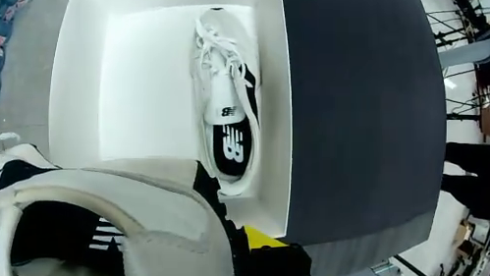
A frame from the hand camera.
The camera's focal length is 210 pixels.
Which way along the image's horizontal axis does the white shoebox need to go to meet the shoe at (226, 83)? Reply with left or right.
Answer: right
The gripper's maximum opening is 5 centimeters. Is the shoe too wide to go between the fingers?
Answer: yes
